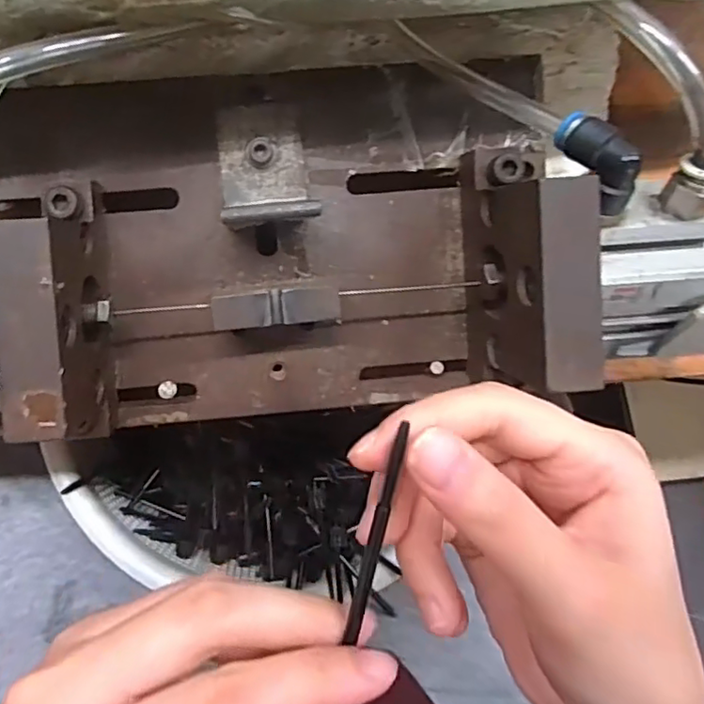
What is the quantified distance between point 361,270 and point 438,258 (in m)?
0.035

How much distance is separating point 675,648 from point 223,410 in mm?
171

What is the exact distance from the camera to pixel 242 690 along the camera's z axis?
0.151 m

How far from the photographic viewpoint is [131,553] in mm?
432

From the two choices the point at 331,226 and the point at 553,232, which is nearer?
the point at 553,232

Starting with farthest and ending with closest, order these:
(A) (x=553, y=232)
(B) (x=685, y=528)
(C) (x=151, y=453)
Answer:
(B) (x=685, y=528)
(C) (x=151, y=453)
(A) (x=553, y=232)

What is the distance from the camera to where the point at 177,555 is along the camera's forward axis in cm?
45.8

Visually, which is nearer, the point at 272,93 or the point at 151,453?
the point at 272,93

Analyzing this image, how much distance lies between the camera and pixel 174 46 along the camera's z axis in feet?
0.776

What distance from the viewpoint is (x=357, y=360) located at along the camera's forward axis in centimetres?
26.4

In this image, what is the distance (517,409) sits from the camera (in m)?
0.178

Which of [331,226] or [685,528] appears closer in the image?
[331,226]

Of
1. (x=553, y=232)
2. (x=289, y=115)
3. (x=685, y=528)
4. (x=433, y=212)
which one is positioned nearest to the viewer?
(x=553, y=232)

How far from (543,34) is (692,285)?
0.134 m

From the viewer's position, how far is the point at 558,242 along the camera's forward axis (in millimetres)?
195

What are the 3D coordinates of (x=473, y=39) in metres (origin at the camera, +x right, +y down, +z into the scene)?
(0.054, -0.145, 0.261)

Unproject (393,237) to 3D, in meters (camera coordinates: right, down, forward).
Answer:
(0.016, -0.052, 0.257)

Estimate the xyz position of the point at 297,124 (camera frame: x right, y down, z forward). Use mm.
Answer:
(-24, -97, 234)

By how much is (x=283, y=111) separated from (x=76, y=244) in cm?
10.0

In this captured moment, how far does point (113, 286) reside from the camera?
0.774ft

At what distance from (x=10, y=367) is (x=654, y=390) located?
0.897m

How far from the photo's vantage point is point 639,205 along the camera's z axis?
21.7 centimetres

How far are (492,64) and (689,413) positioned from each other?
79.6 centimetres
